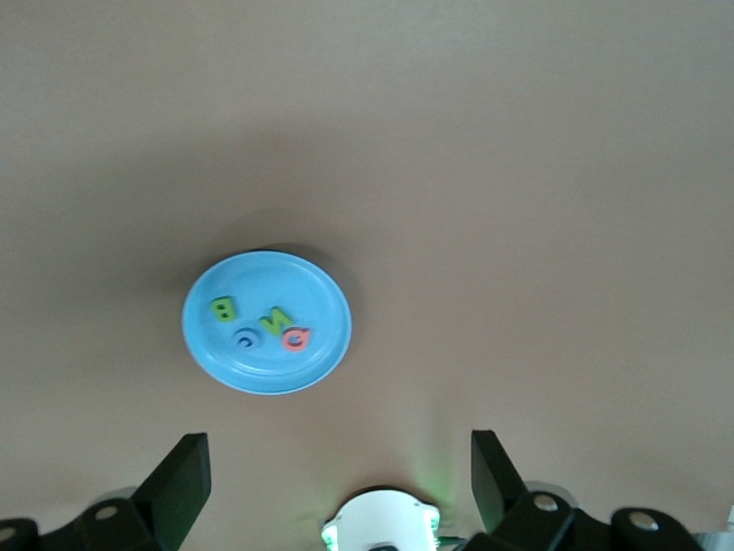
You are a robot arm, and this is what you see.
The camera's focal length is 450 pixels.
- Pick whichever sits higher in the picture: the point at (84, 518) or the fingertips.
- The fingertips are higher in the picture.
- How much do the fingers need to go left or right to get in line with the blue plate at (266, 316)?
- Maybe 11.3 cm to the left.
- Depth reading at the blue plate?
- About 54.9 cm.
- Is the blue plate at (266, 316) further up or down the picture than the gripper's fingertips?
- In the picture, the blue plate at (266, 316) appears further up.
